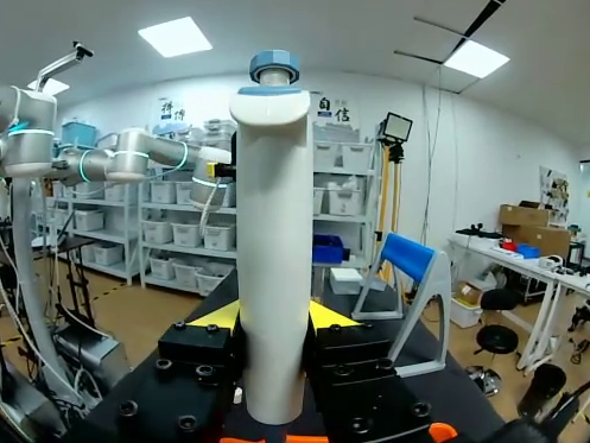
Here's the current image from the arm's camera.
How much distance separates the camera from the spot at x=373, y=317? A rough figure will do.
The depth is 0.7 meters.
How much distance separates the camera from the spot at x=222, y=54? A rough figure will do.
The depth is 2.2 meters.
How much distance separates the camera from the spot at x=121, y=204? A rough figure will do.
The depth is 2.3 meters.
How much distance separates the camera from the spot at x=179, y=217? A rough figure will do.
The depth is 2.7 meters.
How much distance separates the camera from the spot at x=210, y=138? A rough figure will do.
The depth is 2.2 meters.
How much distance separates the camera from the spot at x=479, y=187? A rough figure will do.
The depth is 2.6 meters.
